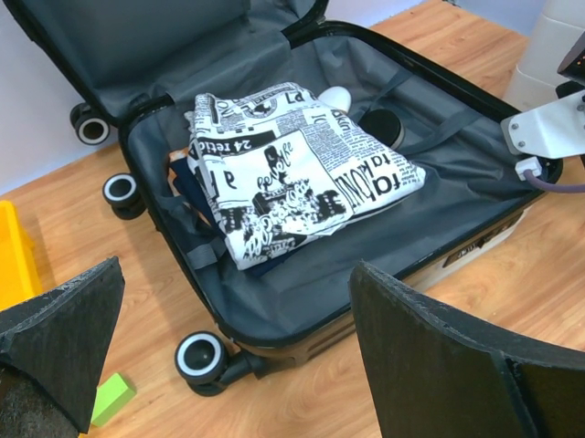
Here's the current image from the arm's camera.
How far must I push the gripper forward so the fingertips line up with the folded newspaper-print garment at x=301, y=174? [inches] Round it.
I'd say 10 in.
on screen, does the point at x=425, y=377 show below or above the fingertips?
In the photo, the point at x=425, y=377 is below the fingertips.
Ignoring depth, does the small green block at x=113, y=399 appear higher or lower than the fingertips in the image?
The small green block at x=113, y=399 is lower in the image.
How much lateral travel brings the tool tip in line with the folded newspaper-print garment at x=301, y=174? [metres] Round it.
0.07 m right, more or less.
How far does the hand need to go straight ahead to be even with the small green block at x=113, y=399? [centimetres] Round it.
Roughly 3 cm.
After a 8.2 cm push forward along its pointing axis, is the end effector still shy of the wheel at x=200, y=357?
No.
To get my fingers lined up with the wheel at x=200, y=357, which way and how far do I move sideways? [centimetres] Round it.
It's 4 cm left.
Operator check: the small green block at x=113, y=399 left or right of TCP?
Pretty sure it's left.
